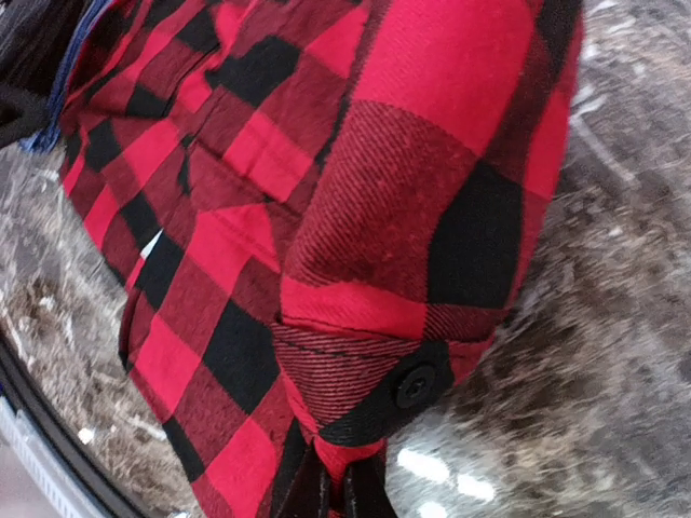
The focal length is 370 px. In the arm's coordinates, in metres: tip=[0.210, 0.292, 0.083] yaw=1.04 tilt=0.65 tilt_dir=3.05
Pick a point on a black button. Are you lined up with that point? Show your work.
Black button: at (414, 389)
Going straight down, the gripper lands at: (386, 392)
Gap right in the picture ≈ 0.024 m
Gap up in the picture ≈ 0.023 m
Picture right, in the arm's axes = (cos(yaw), sin(yaw)) = (cos(1.04), sin(1.04)) = (0.506, 0.862)
Picture up, in the arm's axes = (-sin(yaw), cos(yaw)) = (-0.862, 0.506)
Move = gap right * picture right + gap up * picture up = 0.024 * (0.506, 0.862) + 0.023 * (-0.862, 0.506) = (-0.008, 0.032) m
Goal = tip + move = (0.210, 0.292) + (-0.008, 0.032) = (0.202, 0.324) m
Distance to move = sqrt((-0.008)^2 + 0.032^2) = 0.033 m
Lined up (within 0.02 m)? 0.033 >= 0.02, so no
